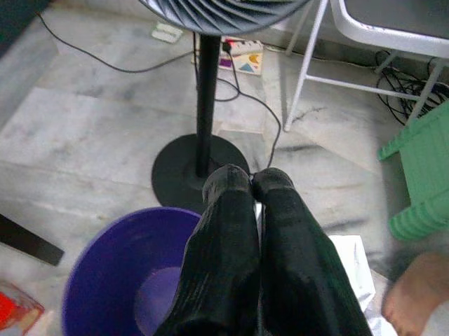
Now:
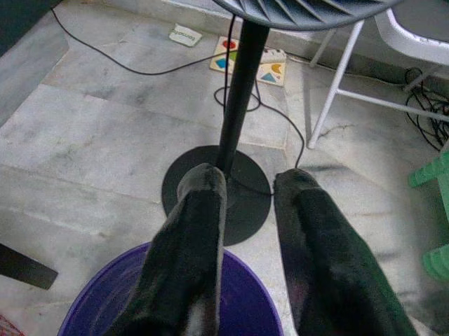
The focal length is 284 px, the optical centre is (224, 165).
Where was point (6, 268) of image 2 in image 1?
[20, 244]
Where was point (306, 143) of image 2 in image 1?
[282, 127]
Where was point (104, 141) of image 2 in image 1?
[97, 135]
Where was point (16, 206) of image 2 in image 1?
[22, 197]
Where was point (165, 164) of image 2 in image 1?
[153, 153]
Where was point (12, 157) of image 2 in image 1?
[15, 154]
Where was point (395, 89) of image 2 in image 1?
[367, 72]
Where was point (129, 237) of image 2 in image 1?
hidden
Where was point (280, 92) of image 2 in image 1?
[258, 81]
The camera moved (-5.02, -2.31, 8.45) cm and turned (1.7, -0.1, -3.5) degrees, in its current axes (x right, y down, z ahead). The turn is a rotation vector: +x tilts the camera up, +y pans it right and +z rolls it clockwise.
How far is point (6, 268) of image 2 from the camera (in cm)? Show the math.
Same point in image 1: (20, 244)
Lens distortion: small
With the camera's turn undone = (20, 244) rotated by (-1.7, 0.1, 3.5) degrees = (14, 240)
Shift in y = 240 − 268 = -28 px
Pixels from centre = 240 − 165 = 75 px
Depth = (focal length × move down − pixels from centre × move ahead) ÷ shift = (284 × (-2.31) − 75 × 8.45) ÷ (-28) = (-656.04 − 633.75) ÷ (-28) = -1289.79 ÷ (-28) = 46.1 cm
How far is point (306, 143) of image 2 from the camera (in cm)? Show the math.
Same point in image 1: (282, 127)
Lens distortion: small
With the camera's turn undone = (282, 127) rotated by (-1.7, 0.1, 3.5) degrees = (284, 139)
Shift in x = 284 − 306 = -22 px
Pixels from centre = 284 − 224 = 60 px
Depth = (focal length × move right − pixels from centre × move ahead) ÷ shift = (284 × (-5.02) − 60 × 8.45) ÷ (-22) = (-1425.68 − 507) ÷ (-22) = -1932.68 ÷ (-22) = 87.8 cm
